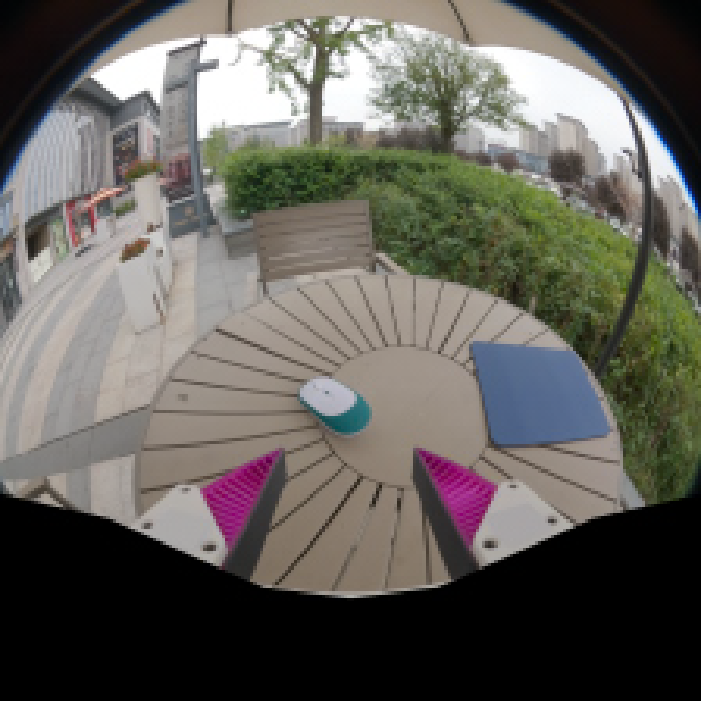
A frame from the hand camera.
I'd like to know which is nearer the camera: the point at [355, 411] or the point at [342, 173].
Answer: Closer: the point at [355, 411]
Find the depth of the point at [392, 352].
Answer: I'd say 0.438 m.
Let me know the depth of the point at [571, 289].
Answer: The camera is 1.110 m from the point at [571, 289].
